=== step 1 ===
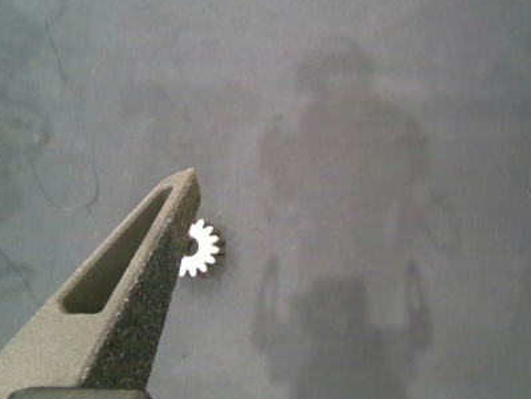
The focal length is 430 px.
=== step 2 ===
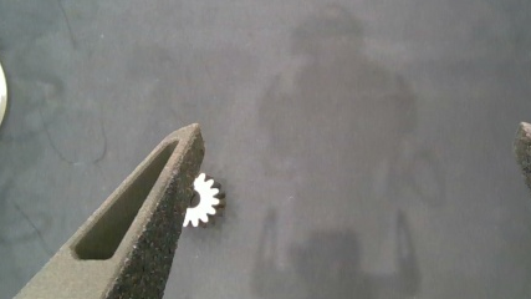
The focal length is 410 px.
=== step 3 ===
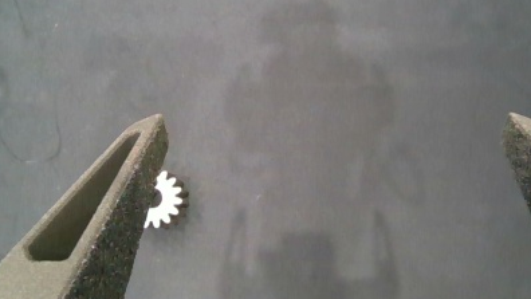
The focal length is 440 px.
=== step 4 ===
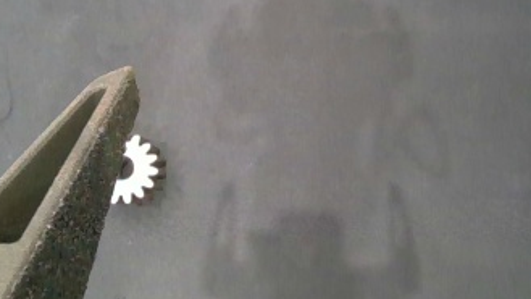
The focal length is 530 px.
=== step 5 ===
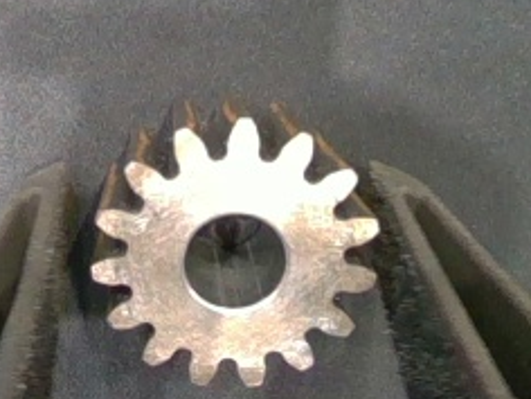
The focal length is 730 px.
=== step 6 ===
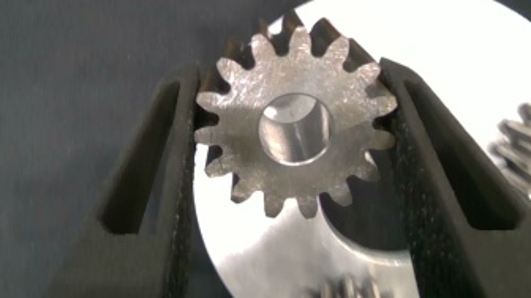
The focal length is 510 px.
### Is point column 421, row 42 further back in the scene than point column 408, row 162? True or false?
True

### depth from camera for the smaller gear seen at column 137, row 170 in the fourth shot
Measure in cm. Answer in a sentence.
I'd say 31.9 cm.

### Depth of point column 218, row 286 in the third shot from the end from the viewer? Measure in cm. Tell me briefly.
Depth: 33.6 cm.

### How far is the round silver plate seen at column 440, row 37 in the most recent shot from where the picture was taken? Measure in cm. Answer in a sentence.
The camera is 16.9 cm from the round silver plate seen at column 440, row 37 in the most recent shot.

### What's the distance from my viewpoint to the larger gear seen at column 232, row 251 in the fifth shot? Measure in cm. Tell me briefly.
About 11.5 cm.

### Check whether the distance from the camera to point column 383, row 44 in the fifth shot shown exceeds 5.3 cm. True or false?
True

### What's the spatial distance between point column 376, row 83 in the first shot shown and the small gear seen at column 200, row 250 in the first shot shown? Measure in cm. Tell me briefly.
Around 19.3 cm, point to point.

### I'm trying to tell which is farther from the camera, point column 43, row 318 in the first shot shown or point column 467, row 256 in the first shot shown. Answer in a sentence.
Point column 467, row 256 in the first shot shown sits farther back.

